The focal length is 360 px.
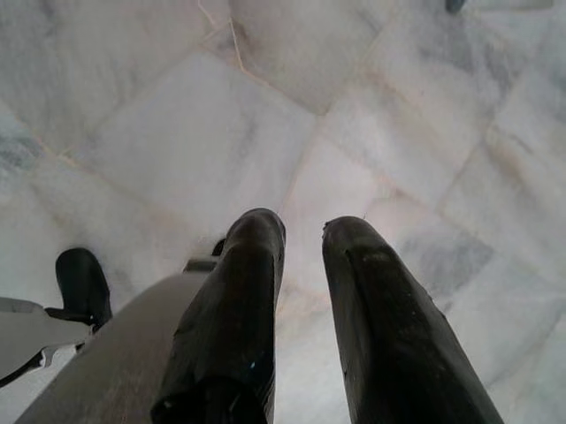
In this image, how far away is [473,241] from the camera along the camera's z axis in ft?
2.221

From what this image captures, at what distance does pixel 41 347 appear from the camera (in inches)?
15.68

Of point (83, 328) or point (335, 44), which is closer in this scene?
point (83, 328)

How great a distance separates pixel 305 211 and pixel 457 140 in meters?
0.324

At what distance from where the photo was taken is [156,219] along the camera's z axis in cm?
62.6

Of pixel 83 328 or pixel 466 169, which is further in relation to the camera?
pixel 466 169

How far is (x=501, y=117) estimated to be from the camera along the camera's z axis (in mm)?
685

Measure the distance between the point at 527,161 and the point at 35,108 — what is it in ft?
2.992

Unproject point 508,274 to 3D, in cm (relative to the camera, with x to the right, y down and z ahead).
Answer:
(44.7, 12.9, 68.3)

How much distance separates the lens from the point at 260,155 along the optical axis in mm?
640

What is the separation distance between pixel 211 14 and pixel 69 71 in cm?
26.7

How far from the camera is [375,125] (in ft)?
2.160

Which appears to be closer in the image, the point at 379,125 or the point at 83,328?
the point at 83,328

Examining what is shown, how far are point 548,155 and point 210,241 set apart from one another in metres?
0.676

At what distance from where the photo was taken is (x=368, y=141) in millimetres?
657

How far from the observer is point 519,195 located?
0.688 metres

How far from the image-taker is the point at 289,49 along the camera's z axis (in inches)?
25.40

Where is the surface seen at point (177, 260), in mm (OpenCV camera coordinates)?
(-178, 92, 628)

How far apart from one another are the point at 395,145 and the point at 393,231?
6.36 inches

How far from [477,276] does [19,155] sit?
2.813 feet

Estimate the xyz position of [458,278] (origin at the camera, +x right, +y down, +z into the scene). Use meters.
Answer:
(0.344, 0.135, 0.674)
